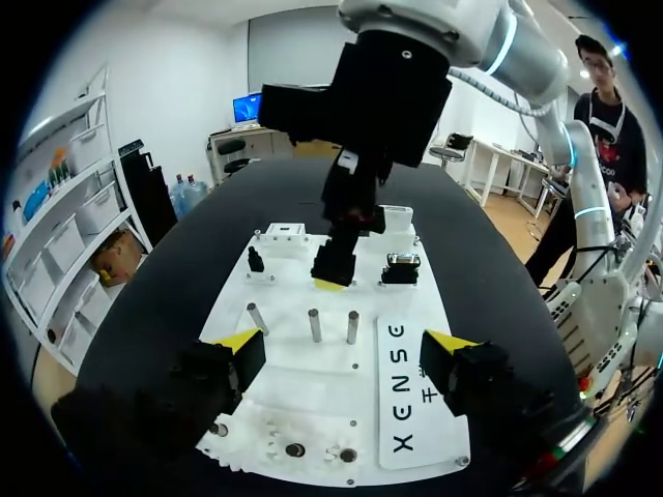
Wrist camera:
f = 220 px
- Compute the depth of the spot at pixel <441, 322> in camera coordinates. Answer in metres. Tell me briefly.
- 0.201 metres, roughly.
- Tell me how far into the scene the spot at pixel <182, 333> sits, measured from the camera. Answer in metres. Tell me briefly.
- About 0.182 metres from the camera.
- How far away does the spot at pixel <485, 284> sit from the point where this was shot? Answer in metres. Answer in a sentence.
- It's roughly 0.244 metres from the lens.
- Give me the range from the camera to the spot at pixel <505, 344>. Answer in metres. Tell me briefly.
- 0.171 metres or so.
- Could you estimate how far the spot at pixel <356, 398> is from the camera? Answer in metres. Tell me briefly.
- About 0.145 metres.
